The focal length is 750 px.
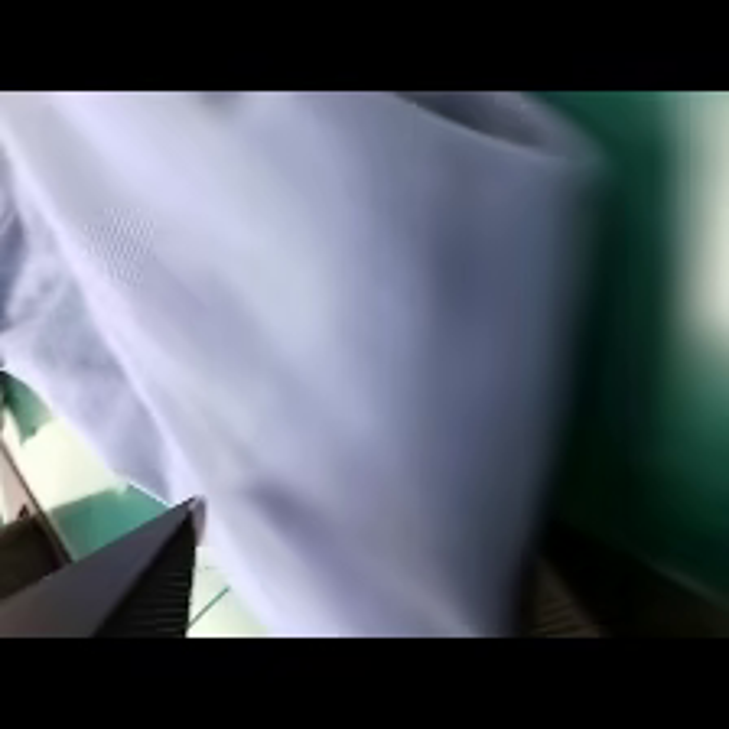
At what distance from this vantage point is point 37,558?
1.965 ft

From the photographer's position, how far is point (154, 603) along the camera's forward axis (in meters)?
0.134

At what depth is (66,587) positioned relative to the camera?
124mm

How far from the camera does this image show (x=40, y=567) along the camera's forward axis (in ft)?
1.956

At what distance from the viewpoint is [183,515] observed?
15.3 centimetres

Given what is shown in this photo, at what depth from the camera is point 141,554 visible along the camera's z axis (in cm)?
13.5

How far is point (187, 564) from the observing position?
151 millimetres

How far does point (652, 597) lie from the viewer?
0.366 ft
